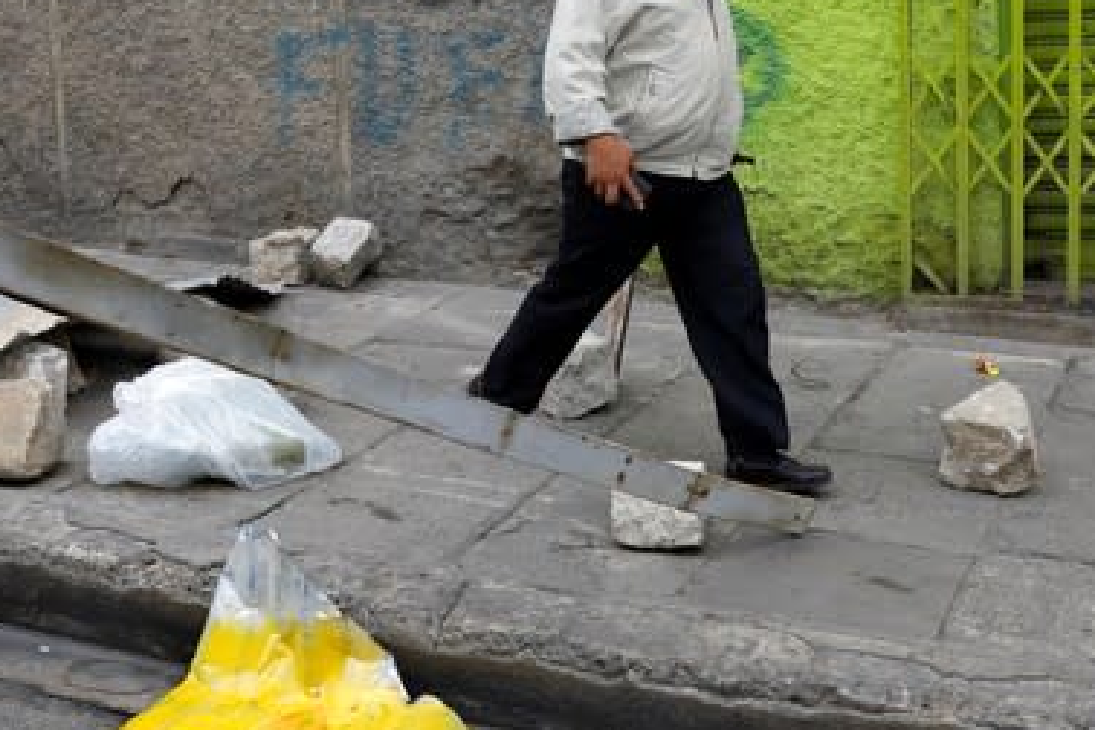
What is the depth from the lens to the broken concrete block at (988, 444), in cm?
425.8
